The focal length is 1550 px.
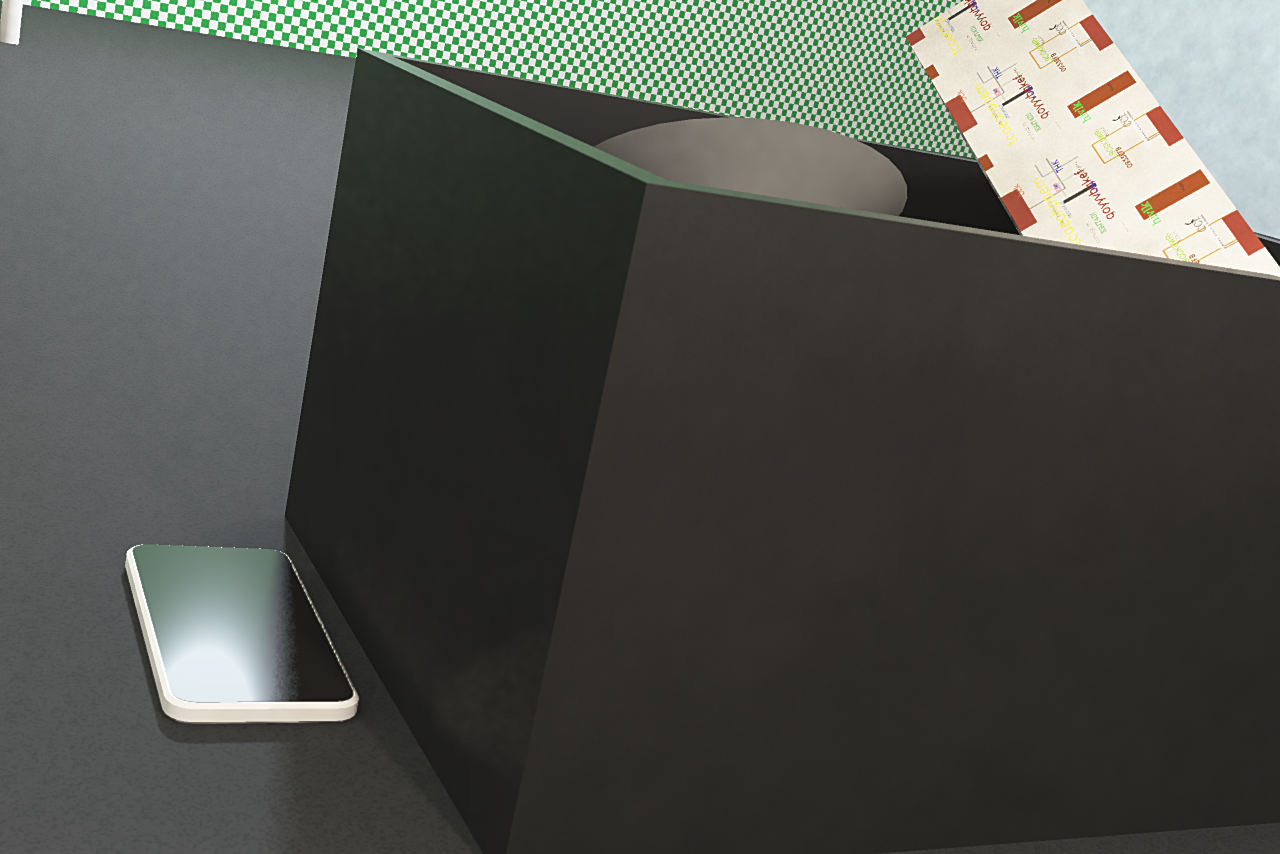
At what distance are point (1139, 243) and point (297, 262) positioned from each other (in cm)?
83.9

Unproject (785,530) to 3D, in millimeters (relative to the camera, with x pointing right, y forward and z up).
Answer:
(45, 481, -32)

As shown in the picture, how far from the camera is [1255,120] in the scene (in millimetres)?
4115

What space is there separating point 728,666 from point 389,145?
0.876 ft

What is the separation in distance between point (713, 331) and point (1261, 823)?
35.4 cm

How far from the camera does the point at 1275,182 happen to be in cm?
406.9

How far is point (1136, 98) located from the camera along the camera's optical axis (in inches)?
24.38

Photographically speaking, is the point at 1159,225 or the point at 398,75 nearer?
the point at 1159,225

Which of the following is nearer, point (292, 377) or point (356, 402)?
point (356, 402)

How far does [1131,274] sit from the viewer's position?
1.660ft

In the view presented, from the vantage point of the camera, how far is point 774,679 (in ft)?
1.638

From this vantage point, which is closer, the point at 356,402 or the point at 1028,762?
the point at 1028,762

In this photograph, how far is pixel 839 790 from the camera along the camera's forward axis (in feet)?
1.732

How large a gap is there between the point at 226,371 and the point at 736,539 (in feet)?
1.796

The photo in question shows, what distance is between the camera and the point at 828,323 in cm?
46.2

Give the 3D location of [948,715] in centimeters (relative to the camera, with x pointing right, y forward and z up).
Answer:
(10.7, 53.8, -10.0)

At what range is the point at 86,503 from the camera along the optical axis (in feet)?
2.293

